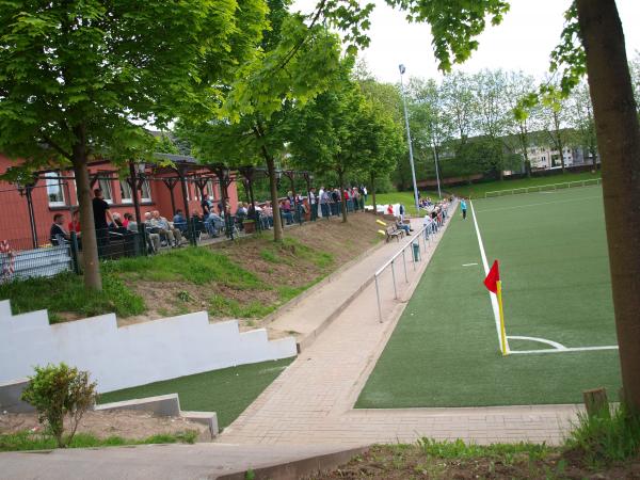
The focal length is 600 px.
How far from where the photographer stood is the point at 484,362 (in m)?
9.31

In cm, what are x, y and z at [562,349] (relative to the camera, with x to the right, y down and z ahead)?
(386, 174, 950)

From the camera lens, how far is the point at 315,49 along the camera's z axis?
668 cm

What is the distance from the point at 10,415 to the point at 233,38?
28.8ft

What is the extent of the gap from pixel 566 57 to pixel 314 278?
46.5 feet

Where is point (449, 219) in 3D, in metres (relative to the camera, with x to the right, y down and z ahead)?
(11.36, -1.82, 52.38)

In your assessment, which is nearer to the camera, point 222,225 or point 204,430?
point 204,430

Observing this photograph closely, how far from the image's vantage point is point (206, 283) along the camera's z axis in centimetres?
1516

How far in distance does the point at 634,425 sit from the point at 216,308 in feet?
35.0

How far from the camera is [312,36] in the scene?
263 inches

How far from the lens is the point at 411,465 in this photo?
4.72 meters

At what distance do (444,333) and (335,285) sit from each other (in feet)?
26.7

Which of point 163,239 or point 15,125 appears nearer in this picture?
point 15,125

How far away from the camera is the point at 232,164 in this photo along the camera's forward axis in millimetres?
22391

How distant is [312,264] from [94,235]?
1150 centimetres

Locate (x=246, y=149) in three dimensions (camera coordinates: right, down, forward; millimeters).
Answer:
(-2632, -3247, 21516)

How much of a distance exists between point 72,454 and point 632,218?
498cm

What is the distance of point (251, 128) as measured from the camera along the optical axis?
2167 centimetres

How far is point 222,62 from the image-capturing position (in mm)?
12453

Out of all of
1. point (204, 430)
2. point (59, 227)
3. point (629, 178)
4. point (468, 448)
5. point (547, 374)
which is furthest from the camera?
point (59, 227)

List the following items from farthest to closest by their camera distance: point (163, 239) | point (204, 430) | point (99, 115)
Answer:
point (163, 239), point (99, 115), point (204, 430)

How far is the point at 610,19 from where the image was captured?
13.8 ft

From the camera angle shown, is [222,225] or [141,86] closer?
[141,86]
